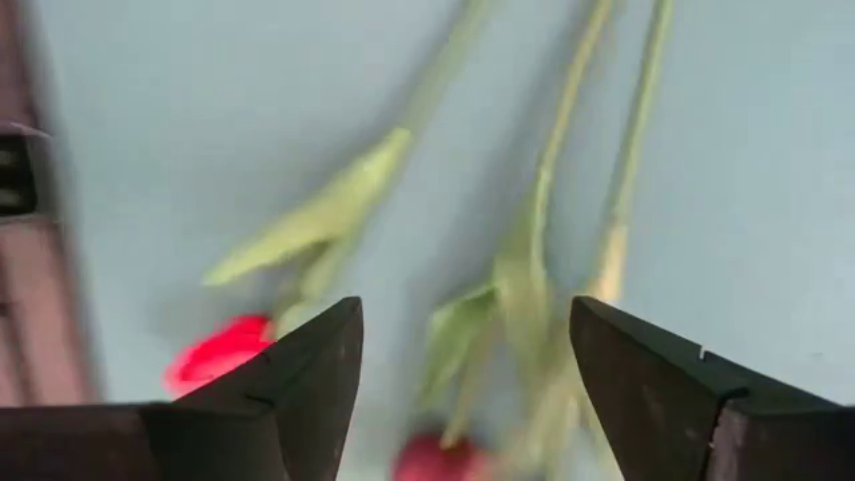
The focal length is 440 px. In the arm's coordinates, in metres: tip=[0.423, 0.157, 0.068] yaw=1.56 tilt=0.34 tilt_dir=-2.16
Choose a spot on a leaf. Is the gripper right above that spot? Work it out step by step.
Leaf: pixel (461, 318)
Where the gripper would land: (507, 266)
Offset right in the image ≈ -0.018 m
Offset up in the image ≈ -0.023 m
Image right, in the arm's axes = (cos(yaw), sin(yaw)) = (cos(1.56), sin(1.56)) = (0.011, 1.000)
Image up, in the arm's axes = (-sin(yaw), cos(yaw)) = (-1.000, 0.011)
Move = offset right × image right + offset up × image up = -0.018 × (0.011, 1.000) + (-0.023) × (-1.000, 0.011) = (0.023, -0.018) m
New position = tip + move = (0.423, 0.157) + (0.023, -0.018) = (0.446, 0.139) m
Distance to move = √(0.023² + (-0.018)²) = 0.029 m
Lined up (within 0.02 m)? 0.029 ≥ 0.02, so no
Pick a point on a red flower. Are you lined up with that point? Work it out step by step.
Red flower: pixel (233, 346)
Where the gripper would land: (507, 266)
Offset right in the image ≈ -0.111 m
Offset up in the image ≈ -0.038 m
Image right, in the arm's axes = (cos(yaw), sin(yaw)) = (cos(1.56), sin(1.56)) = (0.011, 1.000)
Image up, in the arm's axes = (-sin(yaw), cos(yaw)) = (-1.000, 0.011)
Move = offset right × image right + offset up × image up = -0.111 × (0.011, 1.000) + (-0.038) × (-1.000, 0.011) = (0.037, -0.111) m
New position = tip + move = (0.423, 0.157) + (0.037, -0.111) = (0.460, 0.046) m
Distance to move = √(0.037² + (-0.111)²) = 0.117 m
Lined up (within 0.02 m)? 0.117 ≥ 0.02, so no
